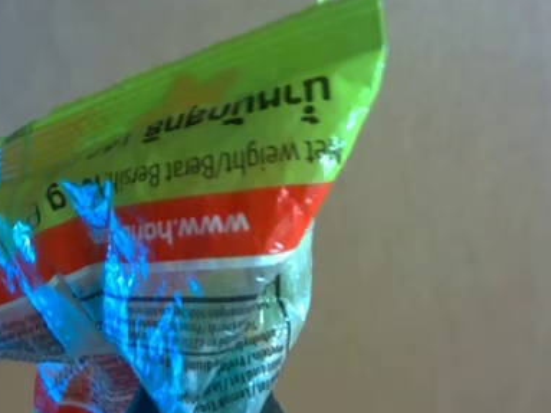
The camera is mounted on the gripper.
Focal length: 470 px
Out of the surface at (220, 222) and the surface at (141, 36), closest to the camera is the surface at (220, 222).
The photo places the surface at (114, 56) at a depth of 18.6 cm.
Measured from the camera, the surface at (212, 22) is 18.8 cm away.
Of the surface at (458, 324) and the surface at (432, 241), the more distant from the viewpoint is the surface at (458, 324).
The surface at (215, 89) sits 7.2 cm from the camera.
